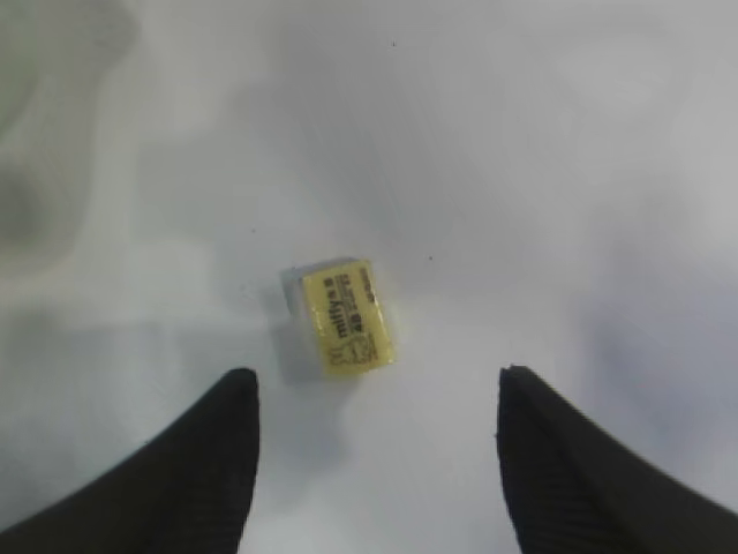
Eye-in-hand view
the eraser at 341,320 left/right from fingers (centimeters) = 1.1 to the left
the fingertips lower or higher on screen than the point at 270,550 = higher
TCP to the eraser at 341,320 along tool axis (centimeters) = 4.9
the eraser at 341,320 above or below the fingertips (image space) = above
